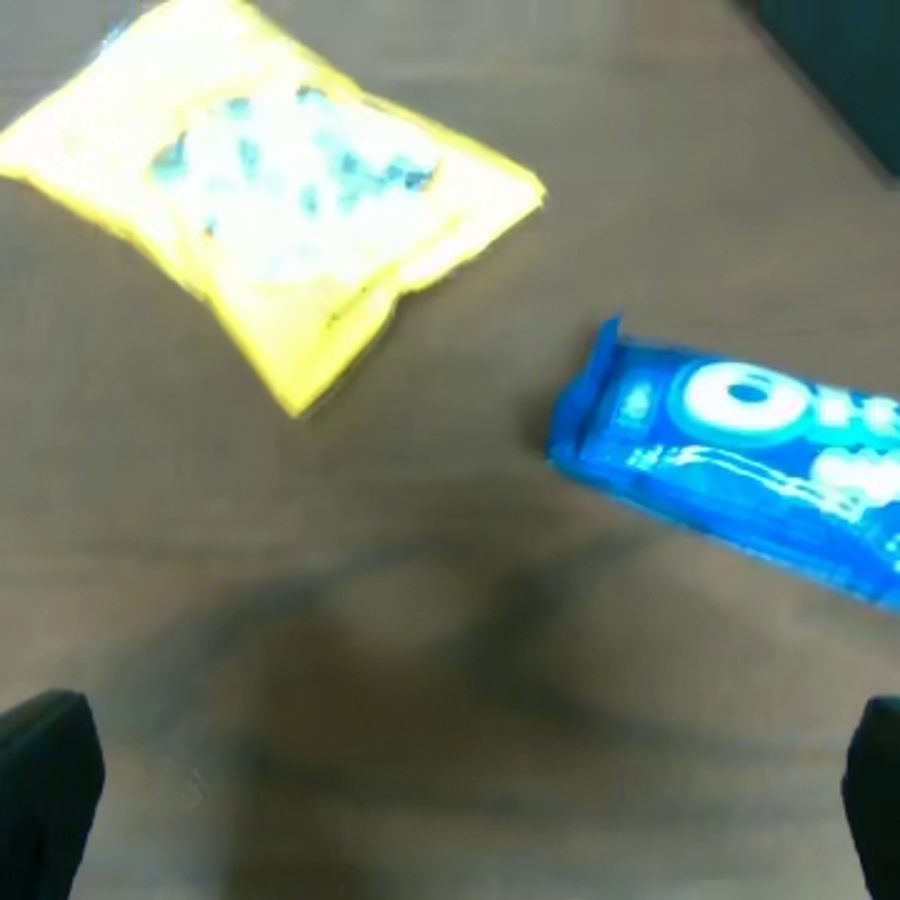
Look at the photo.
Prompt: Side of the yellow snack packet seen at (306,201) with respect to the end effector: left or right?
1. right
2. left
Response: 2

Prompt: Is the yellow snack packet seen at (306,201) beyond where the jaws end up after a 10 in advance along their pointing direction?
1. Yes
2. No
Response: 2

